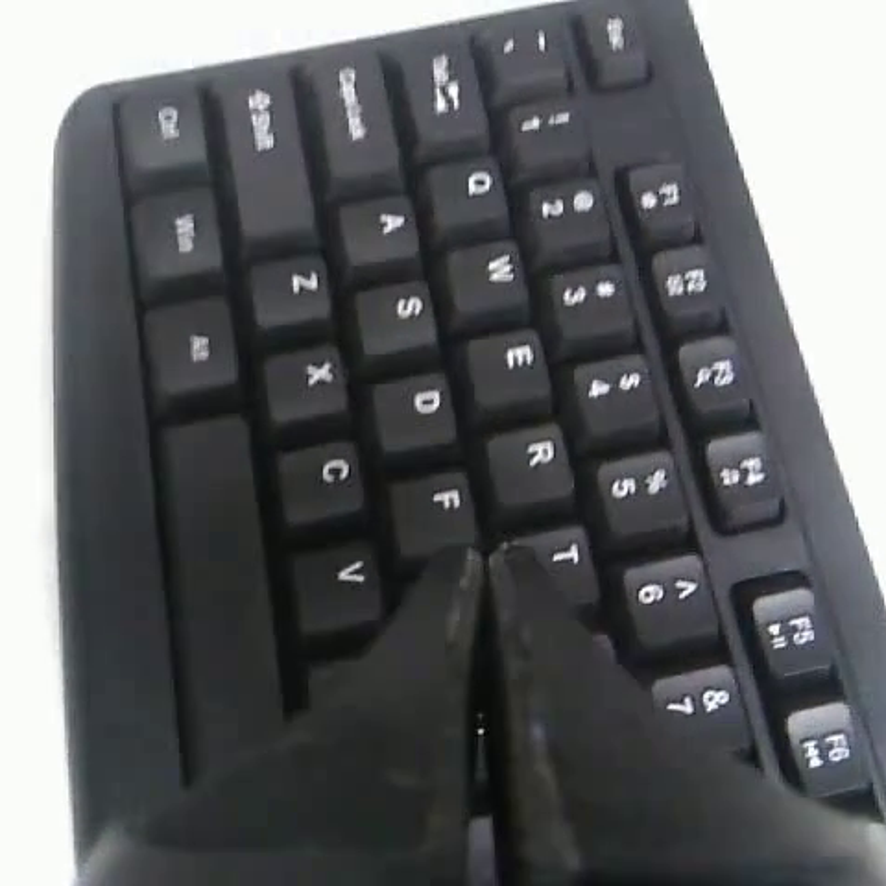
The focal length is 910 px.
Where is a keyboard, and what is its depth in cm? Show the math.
Position in the image: (414, 294)
Edges: (58, 484), (828, 440)
Size in pixels = sqrt((828 - 58)**2 + (484 - 440)**2) = 771 px
Physical size ~ 14.4 cm
Distance = focal length * physical size / size in pixels = 910 * 14.4 / 771 = 17.0 cm
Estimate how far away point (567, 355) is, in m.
0.173
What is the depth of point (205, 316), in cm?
17.3
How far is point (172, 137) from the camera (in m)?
0.185
